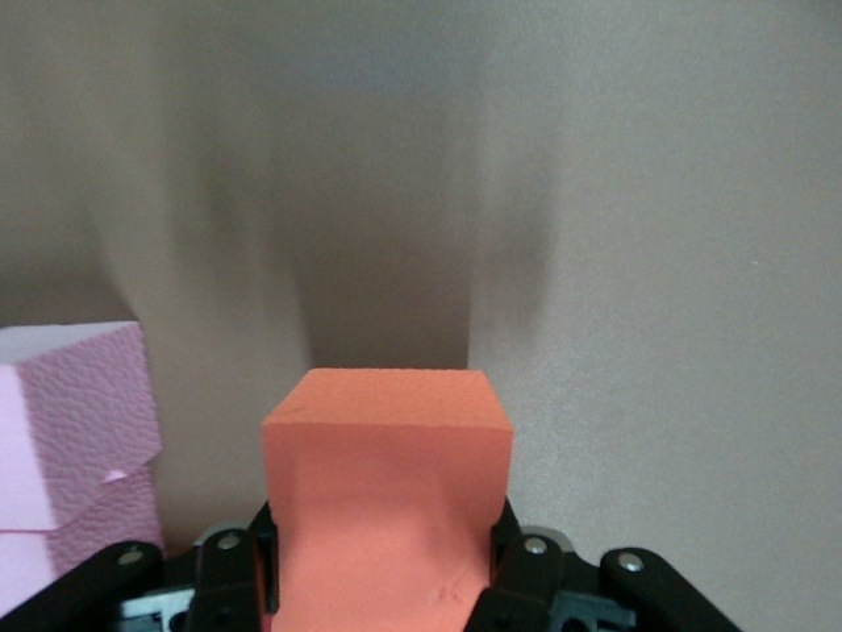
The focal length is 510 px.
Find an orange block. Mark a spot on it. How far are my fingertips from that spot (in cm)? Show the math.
Where the fingertips would meet: at (393, 514), depth ≈ 16.4 cm
Orange block: at (387, 460), depth ≈ 12.0 cm
Forward = object depth - fingertip depth = 12.0 - 16.4 = -4.4 cm
Right of the fingertips ≈ 0.1 cm
Down from the fingertips ≈ -3.0 cm
Distance = √(forward² + right² + down²) = √((-4.4)² + 0.1² + (-3.0)²) = 5.3 cm
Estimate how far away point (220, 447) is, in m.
0.225
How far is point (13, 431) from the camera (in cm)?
16.2
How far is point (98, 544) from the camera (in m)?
0.196
